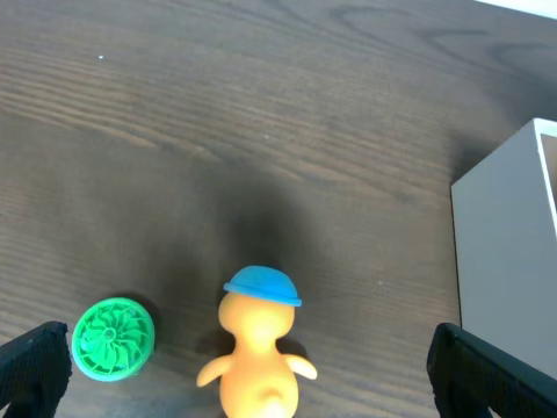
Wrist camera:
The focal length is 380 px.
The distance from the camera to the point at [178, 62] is 384 mm.
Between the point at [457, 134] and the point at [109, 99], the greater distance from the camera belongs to the point at [457, 134].
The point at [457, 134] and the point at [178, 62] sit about 303 mm from each other.
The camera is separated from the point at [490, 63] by 478 mm.
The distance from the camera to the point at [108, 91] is 349 mm.
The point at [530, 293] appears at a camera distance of 246 mm.
